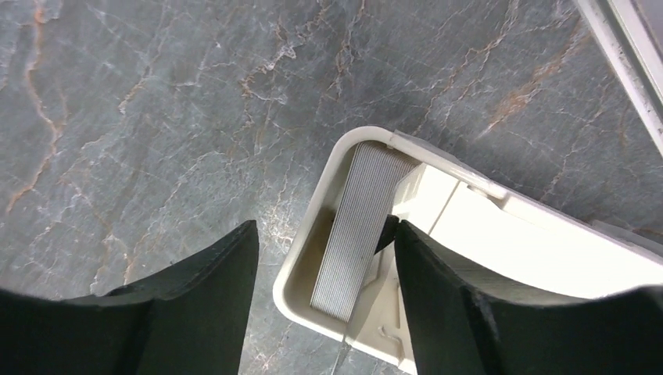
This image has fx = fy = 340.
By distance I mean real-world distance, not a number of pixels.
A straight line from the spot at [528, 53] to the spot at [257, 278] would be 20.6 cm long.
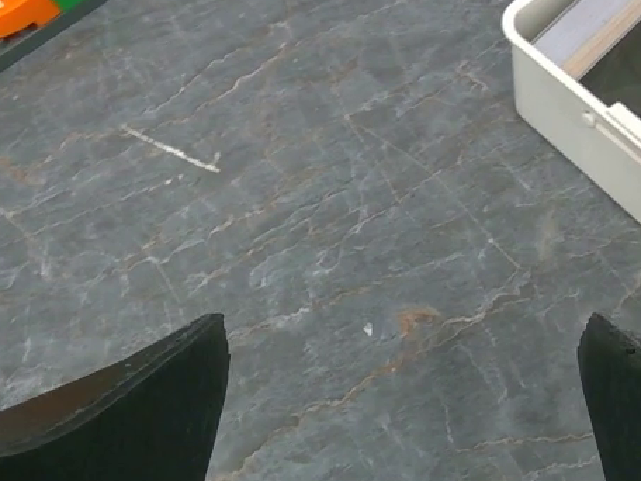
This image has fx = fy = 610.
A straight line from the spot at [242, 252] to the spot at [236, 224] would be 1.7 cm long.
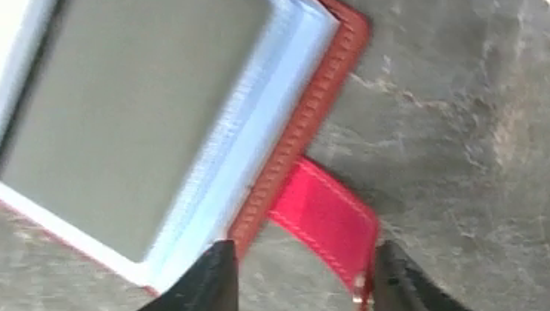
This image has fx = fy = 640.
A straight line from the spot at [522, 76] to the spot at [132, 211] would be 11.8 cm long.
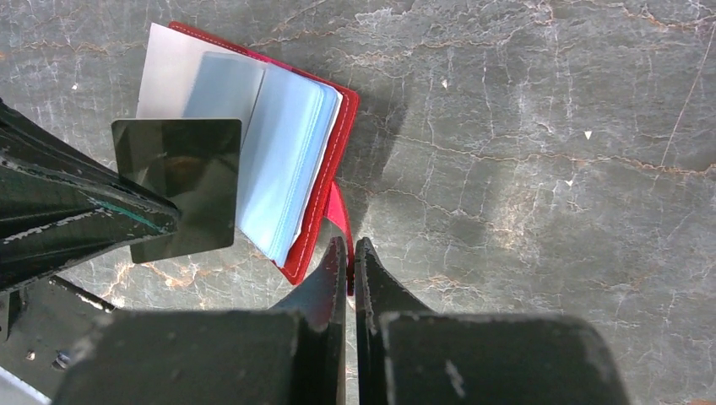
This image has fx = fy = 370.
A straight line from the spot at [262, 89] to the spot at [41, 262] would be 12.2 cm long.
